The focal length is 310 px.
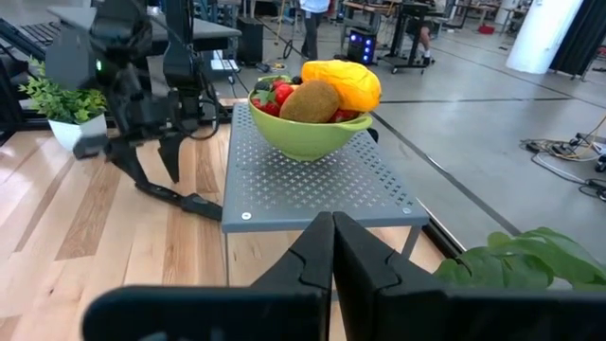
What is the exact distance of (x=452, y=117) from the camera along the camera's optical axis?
3.492 metres

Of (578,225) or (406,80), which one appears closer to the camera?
(578,225)

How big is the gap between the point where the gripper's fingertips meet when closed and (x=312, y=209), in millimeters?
219

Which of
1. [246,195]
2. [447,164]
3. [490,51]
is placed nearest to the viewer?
[246,195]

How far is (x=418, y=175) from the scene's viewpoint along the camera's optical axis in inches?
93.43

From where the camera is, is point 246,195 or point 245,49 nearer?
point 246,195

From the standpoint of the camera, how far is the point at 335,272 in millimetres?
91

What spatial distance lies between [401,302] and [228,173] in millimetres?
336

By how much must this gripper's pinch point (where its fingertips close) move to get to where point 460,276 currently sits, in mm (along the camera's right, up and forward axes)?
(100, -55, 106)

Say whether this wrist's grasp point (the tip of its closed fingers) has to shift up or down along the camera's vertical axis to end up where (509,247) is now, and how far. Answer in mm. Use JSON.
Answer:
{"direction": "down", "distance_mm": 35}

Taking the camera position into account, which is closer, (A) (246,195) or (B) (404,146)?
(A) (246,195)

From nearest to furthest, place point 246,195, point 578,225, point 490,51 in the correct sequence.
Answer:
point 246,195
point 578,225
point 490,51

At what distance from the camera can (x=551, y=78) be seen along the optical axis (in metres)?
5.335

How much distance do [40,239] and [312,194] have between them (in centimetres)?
39.0

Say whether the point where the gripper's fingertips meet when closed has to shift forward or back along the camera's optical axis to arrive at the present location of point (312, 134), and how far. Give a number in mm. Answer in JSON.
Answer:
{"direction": "forward", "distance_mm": 236}

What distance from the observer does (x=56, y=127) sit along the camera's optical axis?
1.896ft

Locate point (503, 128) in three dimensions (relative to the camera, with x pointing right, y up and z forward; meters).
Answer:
(2.206, 0.476, 3.377)

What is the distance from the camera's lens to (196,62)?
68.1 centimetres

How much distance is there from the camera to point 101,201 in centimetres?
50.1

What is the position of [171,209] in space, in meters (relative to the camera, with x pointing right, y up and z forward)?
(-0.215, -0.063, 0.501)

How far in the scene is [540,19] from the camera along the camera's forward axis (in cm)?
504.2

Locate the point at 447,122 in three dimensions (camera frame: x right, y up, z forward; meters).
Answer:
(1.576, 0.534, 3.365)

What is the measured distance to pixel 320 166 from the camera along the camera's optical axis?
1.322 feet

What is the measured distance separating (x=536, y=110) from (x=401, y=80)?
70.52 inches

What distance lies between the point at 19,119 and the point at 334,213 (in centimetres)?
84.6

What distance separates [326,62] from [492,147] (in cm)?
312.1

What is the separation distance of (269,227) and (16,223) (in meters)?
0.409
